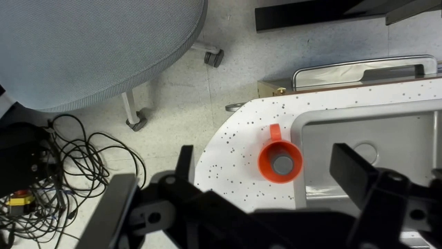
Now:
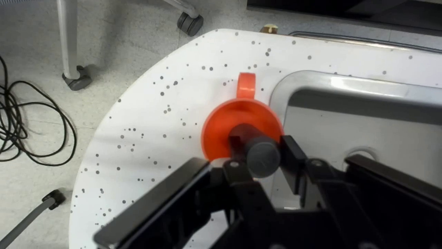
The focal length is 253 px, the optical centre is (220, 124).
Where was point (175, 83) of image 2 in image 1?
[234, 134]
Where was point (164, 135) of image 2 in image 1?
[233, 165]
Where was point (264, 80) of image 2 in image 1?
[285, 122]
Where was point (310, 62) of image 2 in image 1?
[309, 106]
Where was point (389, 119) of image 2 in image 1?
[376, 119]
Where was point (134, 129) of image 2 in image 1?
[215, 165]
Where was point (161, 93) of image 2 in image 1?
[227, 142]
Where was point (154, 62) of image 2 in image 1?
[191, 94]
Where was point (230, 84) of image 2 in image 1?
[265, 128]
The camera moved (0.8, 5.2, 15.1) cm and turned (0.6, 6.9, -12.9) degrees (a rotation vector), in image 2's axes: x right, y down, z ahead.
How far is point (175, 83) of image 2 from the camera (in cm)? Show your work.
In image 1: (234, 134)
Lens distortion: small
Corrected for the turn = (234, 134) rotated by (-0.6, -6.9, 12.9) degrees = (201, 136)
Shift in y = 136 - 83 = 53 px
Pixels from centre = 136 - 124 = 12 px
Depth = (focal length * move down - pixels from centre * move ahead) / shift = (253 * 5.2 - 12 * 15.1) / 53 = (1315.6 - 181.2) / 53 = 1134.4 / 53 = 21.4 cm
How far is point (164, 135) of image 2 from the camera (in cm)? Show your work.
In image 1: (233, 165)
Lens distortion: small
Corrected for the turn = (233, 165) rotated by (-0.6, -6.9, 12.9) degrees = (193, 166)
Shift in y = 166 - 135 = 31 px
Pixels from centre = 166 - 124 = 42 px
Depth = (focal length * move down - pixels from centre * move ahead) / shift = (253 * 5.2 - 42 * 15.1) / 31 = (1315.6 - 634.2) / 31 = 681.4 / 31 = 22.0 cm
